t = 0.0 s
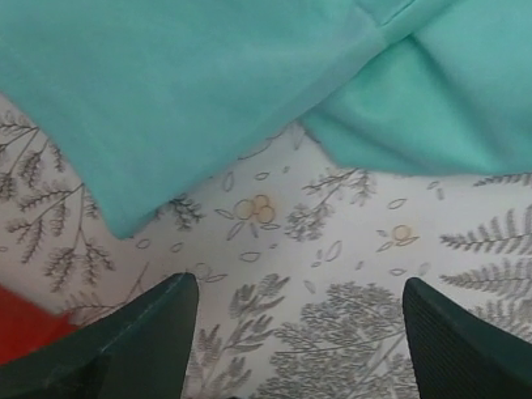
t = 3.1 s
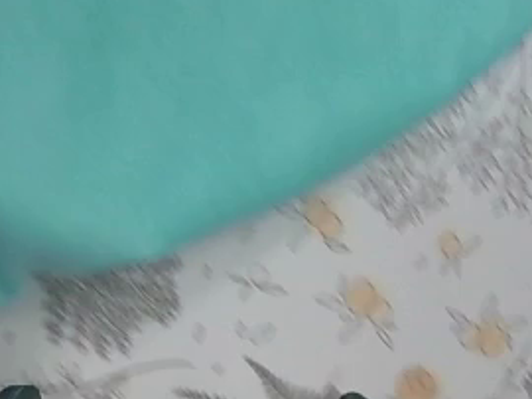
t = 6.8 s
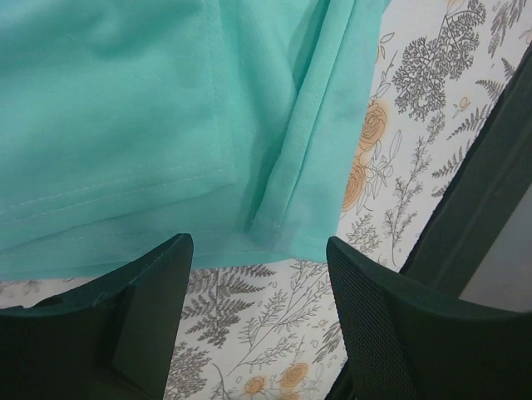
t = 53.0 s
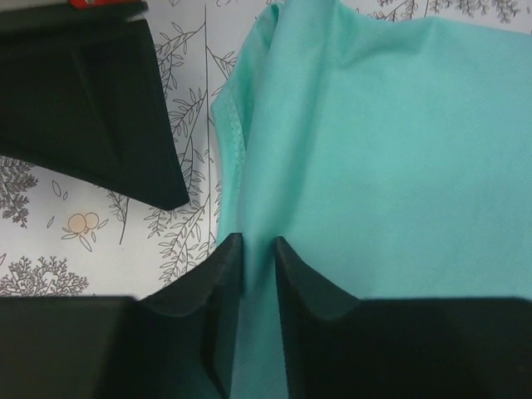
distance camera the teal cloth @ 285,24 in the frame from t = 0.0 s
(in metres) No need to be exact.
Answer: 0.19m.
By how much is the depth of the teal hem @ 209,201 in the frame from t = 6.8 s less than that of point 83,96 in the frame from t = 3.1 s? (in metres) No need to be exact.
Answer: 0.06m.
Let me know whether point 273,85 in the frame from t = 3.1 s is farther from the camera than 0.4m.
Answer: No.
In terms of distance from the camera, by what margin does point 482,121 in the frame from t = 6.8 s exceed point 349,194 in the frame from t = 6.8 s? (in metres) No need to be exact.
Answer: 0.04m.
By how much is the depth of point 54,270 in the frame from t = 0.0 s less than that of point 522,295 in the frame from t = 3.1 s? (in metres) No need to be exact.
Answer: 0.07m.
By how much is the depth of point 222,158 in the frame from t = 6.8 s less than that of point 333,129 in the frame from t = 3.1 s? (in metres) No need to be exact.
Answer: 0.10m.
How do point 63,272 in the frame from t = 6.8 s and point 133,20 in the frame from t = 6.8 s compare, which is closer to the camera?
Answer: Point 133,20 in the frame from t = 6.8 s.
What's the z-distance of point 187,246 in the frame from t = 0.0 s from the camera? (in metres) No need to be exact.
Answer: 0.24m.
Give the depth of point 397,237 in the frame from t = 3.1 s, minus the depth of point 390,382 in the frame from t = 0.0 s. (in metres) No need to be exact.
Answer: 0.04m.
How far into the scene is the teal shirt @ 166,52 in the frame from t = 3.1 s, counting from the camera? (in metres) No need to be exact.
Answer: 0.25m.
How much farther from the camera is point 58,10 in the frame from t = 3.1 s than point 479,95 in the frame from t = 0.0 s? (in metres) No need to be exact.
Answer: 0.06m.
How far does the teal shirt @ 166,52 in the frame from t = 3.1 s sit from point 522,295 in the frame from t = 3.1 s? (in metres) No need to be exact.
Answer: 0.17m.
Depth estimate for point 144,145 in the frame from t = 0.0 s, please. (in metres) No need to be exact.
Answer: 0.21m.
